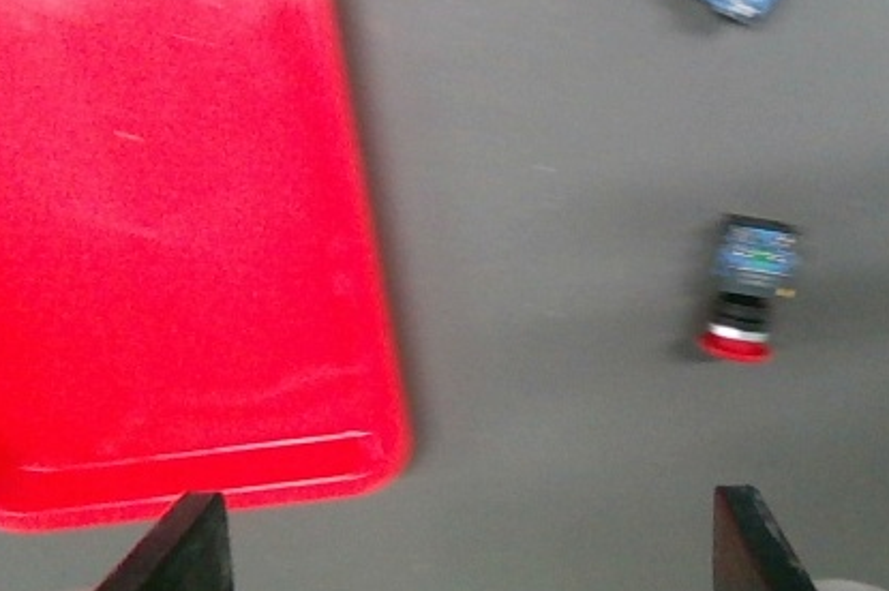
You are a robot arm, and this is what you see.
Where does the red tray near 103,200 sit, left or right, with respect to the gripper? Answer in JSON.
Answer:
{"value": "left"}
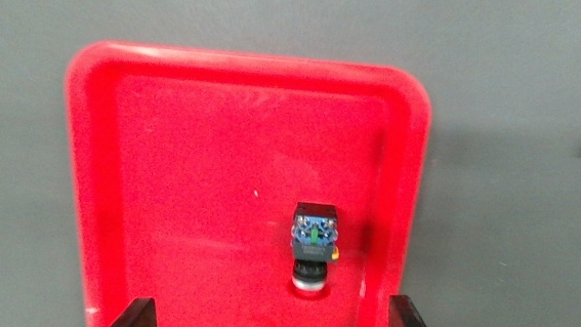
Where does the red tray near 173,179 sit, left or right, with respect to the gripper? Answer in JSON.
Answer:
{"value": "left"}
